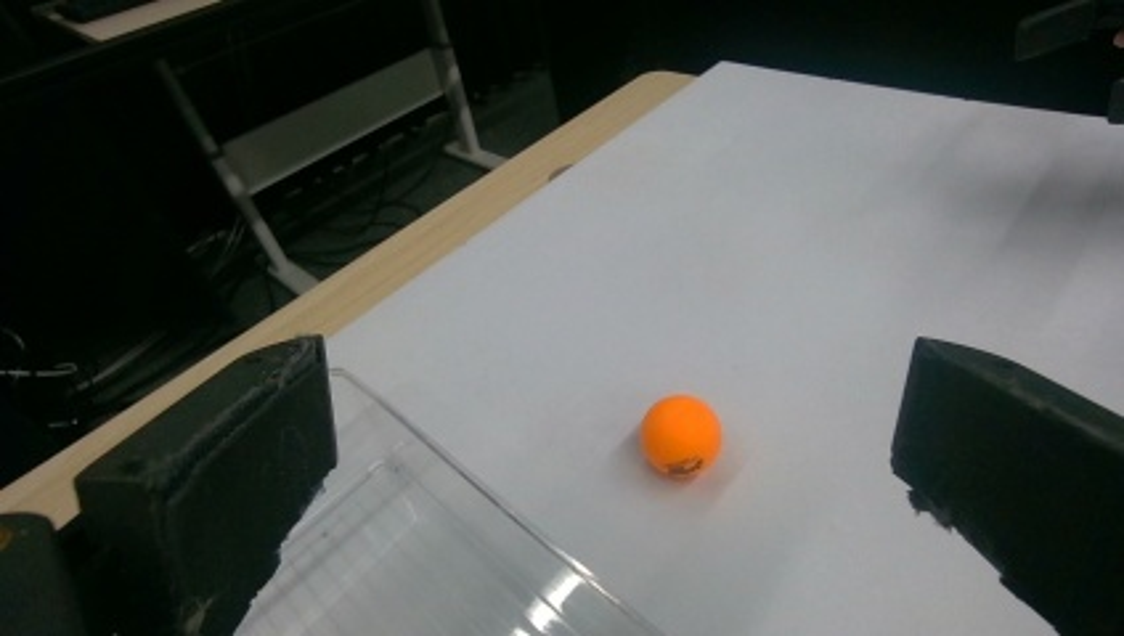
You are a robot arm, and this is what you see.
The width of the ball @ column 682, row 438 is 0.041 m.
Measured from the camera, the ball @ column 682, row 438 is 0.277 m away.
